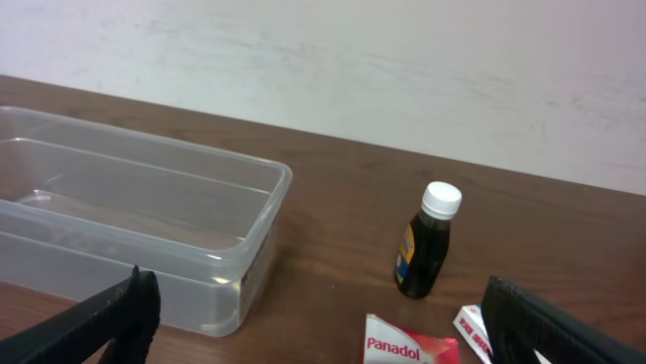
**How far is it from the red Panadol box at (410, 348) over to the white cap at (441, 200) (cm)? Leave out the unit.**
11.5

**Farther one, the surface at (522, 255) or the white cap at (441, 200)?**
surface at (522, 255)

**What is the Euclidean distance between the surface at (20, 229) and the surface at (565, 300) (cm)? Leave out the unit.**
48.3

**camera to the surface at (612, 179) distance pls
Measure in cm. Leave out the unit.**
57.2

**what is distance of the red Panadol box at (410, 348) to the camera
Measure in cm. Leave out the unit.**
23.7

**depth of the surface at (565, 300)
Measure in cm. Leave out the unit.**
34.1

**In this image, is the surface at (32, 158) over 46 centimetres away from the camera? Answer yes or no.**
No.

